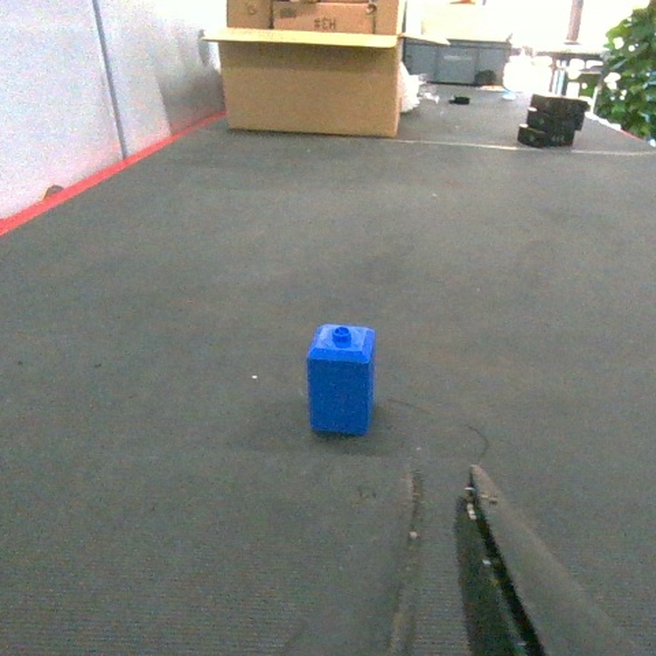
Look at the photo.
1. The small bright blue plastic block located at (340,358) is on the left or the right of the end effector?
Left!
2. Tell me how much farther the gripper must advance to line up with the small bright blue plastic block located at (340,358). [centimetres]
25.6 cm in the pointing direction.
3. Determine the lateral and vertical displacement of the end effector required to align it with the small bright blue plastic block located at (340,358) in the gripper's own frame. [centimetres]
It's 4.6 cm to the left and 14.0 cm down in the gripper's frame.
